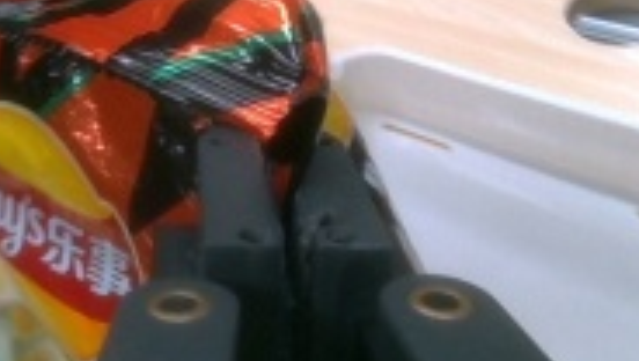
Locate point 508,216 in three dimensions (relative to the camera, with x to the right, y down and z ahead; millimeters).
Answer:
(77, 15, 335)

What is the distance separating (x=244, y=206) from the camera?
84 millimetres

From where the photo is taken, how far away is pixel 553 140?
0.335m

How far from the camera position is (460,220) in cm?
33.8

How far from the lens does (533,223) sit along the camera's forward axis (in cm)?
33.1

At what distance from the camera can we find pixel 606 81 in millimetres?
377

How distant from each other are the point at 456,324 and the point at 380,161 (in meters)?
0.295

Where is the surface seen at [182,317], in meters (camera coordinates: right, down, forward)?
(-0.013, 0.012, 0.068)

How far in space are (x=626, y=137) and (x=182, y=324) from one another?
28.0 centimetres

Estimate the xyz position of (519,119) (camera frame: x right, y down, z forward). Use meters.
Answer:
(0.083, -0.027, 0.339)

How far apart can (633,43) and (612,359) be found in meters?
0.171

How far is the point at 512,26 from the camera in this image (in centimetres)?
41.2

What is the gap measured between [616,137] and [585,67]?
0.080 m

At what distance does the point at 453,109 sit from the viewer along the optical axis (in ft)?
1.171

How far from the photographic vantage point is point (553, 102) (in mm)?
324

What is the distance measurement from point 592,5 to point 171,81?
0.344 meters

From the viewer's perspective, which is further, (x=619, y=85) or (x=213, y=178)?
(x=619, y=85)

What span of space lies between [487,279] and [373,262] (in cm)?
24.7

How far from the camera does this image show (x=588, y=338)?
298 mm
